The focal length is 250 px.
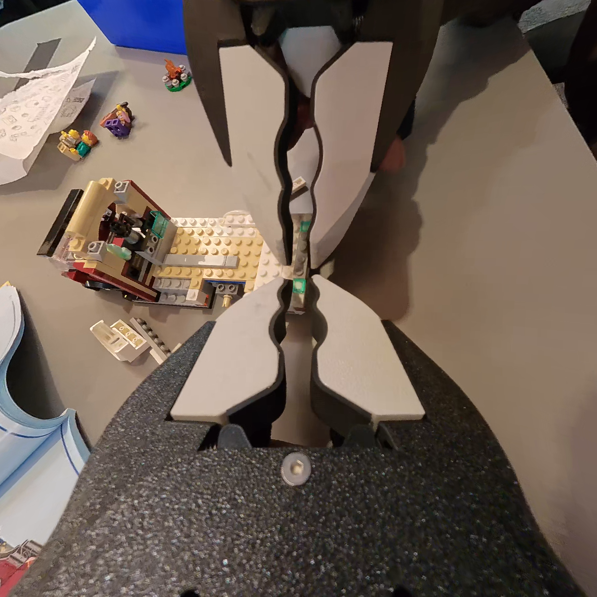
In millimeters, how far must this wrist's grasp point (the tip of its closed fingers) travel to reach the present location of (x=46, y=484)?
197

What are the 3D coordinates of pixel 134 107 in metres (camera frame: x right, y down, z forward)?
(-0.191, -0.223, 0.291)

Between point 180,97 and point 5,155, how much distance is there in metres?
0.177

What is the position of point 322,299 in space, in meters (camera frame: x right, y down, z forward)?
(0.010, 0.000, 0.107)

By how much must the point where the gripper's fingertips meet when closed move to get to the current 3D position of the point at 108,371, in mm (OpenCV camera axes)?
(-137, 63, 38)

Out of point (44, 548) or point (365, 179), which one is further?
point (365, 179)

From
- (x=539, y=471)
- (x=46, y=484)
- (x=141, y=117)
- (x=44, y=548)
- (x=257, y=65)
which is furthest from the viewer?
(x=141, y=117)

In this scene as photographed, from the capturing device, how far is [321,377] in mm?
73

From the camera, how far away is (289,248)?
13.5 cm

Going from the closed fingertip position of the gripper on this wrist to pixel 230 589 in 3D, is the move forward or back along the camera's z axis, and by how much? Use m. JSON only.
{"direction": "back", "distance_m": 0.107}

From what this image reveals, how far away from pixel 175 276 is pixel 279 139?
11.5cm

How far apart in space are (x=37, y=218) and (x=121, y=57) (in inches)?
10.11

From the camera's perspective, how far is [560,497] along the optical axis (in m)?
0.113

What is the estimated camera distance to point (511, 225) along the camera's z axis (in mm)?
159

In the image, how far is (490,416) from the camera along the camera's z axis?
129mm

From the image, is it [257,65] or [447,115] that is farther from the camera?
[447,115]

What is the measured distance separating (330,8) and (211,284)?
0.483ft

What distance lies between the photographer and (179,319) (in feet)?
0.607

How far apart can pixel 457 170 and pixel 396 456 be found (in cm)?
20.3

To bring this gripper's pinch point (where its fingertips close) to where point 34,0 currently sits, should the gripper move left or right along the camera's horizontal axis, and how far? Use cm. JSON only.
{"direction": "left", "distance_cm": 136.8}

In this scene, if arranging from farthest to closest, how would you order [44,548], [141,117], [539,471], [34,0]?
[34,0] > [141,117] > [539,471] > [44,548]

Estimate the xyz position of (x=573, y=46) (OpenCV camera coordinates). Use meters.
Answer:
(0.214, -0.196, 0.195)

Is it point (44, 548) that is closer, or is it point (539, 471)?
point (44, 548)

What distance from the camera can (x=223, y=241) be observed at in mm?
176

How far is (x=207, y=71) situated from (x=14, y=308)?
254 millimetres

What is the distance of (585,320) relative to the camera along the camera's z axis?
0.441 feet

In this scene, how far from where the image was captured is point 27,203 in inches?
10.61
